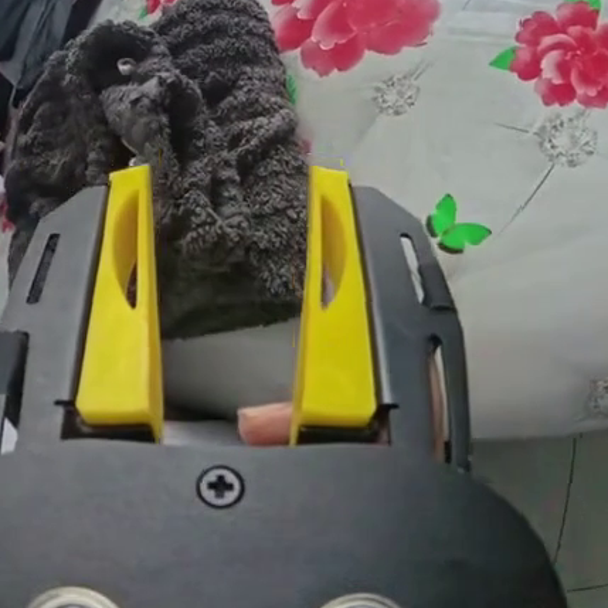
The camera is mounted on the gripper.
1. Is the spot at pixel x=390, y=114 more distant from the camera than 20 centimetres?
yes
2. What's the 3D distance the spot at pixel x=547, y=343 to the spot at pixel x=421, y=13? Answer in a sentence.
The 3D distance between the spot at pixel x=547, y=343 and the spot at pixel x=421, y=13 comes to 26.9 centimetres.
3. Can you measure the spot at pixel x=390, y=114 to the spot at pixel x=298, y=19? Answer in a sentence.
The estimated distance from the spot at pixel x=298, y=19 to the spot at pixel x=390, y=114 is 18.0 centimetres.
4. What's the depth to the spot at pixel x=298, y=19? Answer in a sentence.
The spot at pixel x=298, y=19 lies at roughly 35.1 centimetres from the camera.
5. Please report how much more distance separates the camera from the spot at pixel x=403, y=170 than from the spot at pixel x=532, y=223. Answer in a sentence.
With the spot at pixel x=532, y=223 set to zero depth, the spot at pixel x=403, y=170 sits at 4.8 centimetres.
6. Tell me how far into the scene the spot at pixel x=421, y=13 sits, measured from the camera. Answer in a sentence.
The photo places the spot at pixel x=421, y=13 at a depth of 27.5 centimetres.
